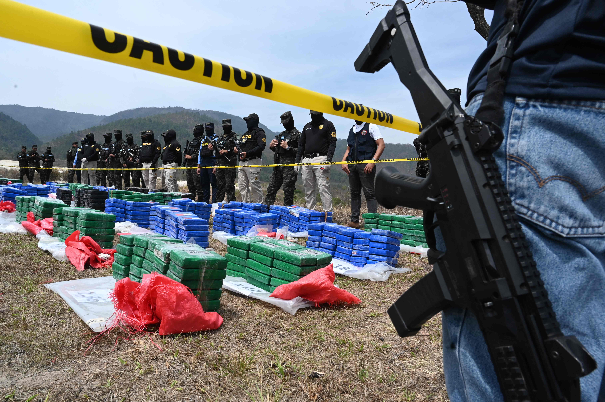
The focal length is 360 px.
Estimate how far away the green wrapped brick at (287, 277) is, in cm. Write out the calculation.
Edge pixels: (271, 268), (300, 277)
Physical size ≈ 30.3 cm
Size in the image = sqrt((300 - 271)^2 + (277 - 268)^2) = 30 px
Distance = focal length * physical size / size in the image = 360 * 30.3 / 30 = 363.6 cm
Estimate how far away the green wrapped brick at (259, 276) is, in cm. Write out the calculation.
Edge pixels: (245, 270), (270, 281)
Physical size ≈ 28.7 cm
Size in the image = sqrt((270 - 245)^2 + (281 - 270)^2) = 27 px
Distance = focal length * physical size / size in the image = 360 * 28.7 / 27 = 382.7 cm
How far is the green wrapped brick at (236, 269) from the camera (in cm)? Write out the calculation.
Edge pixels: (226, 267), (245, 267)
Physical size ≈ 22.5 cm
Size in the image = 245 - 226 = 19 px
Distance = focal length * physical size / size in the image = 360 * 22.5 / 19 = 426.3 cm
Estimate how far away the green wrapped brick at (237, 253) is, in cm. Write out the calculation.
Edge pixels: (226, 249), (248, 255)
Physical size ≈ 26.2 cm
Size in the image = sqrt((248 - 226)^2 + (255 - 249)^2) = 23 px
Distance = focal length * physical size / size in the image = 360 * 26.2 / 23 = 410.1 cm
